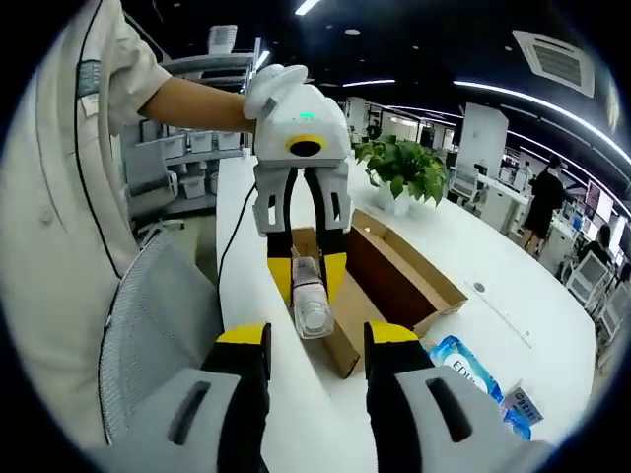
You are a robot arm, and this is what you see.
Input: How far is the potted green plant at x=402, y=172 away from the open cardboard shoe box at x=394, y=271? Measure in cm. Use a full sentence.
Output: A straight line from the potted green plant at x=402, y=172 to the open cardboard shoe box at x=394, y=271 would be 43 cm long.
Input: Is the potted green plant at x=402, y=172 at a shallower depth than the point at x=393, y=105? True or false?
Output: true
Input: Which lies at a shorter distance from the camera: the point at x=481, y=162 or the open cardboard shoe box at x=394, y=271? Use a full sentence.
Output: From the camera's viewpoint, the closer of the point at x=481, y=162 and the open cardboard shoe box at x=394, y=271 is the open cardboard shoe box at x=394, y=271.
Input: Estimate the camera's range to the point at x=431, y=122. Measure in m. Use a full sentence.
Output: The z-distance from the camera to the point at x=431, y=122 is 4.85 m.
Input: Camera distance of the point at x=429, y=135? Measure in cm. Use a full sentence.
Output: The camera is separated from the point at x=429, y=135 by 497 cm.
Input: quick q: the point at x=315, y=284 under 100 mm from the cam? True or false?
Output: false
